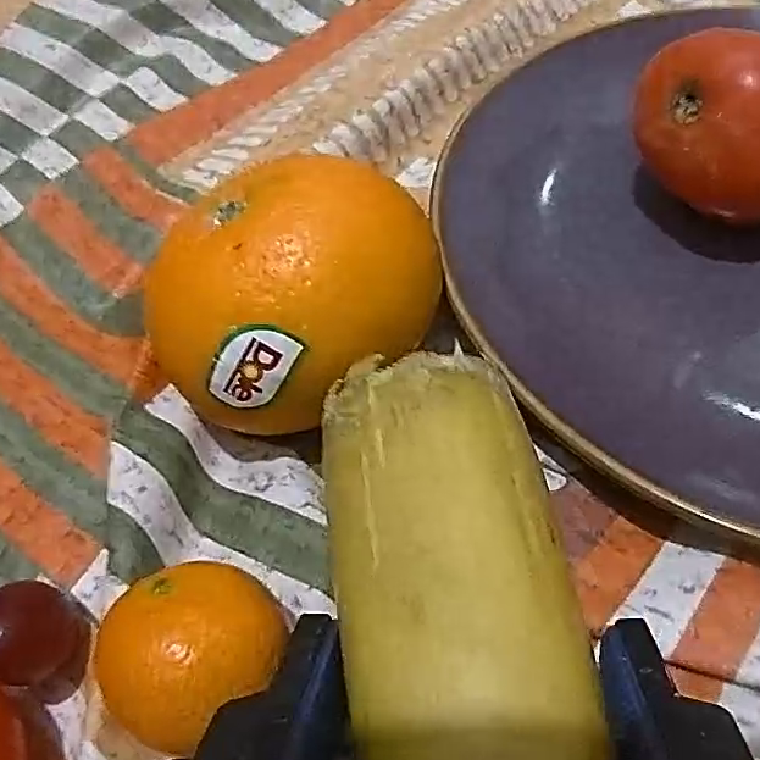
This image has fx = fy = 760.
the depth move for the striped patchwork cloth at (166, 42) to reach the small orange at (193, 637), relative to the camera, is closer
Taking the striped patchwork cloth at (166, 42) as reference, the large orange at (301, 267) appears on the right side in the photo.
Pushing the large orange at (301, 267) to the striped patchwork cloth at (166, 42) moves it, in depth from the camera, farther
Vertical direction of the striped patchwork cloth at (166, 42) from the small orange at (193, 637) in the frame: up
the on-screen vertical direction for getting the small orange at (193, 637) to the large orange at (301, 267) is up
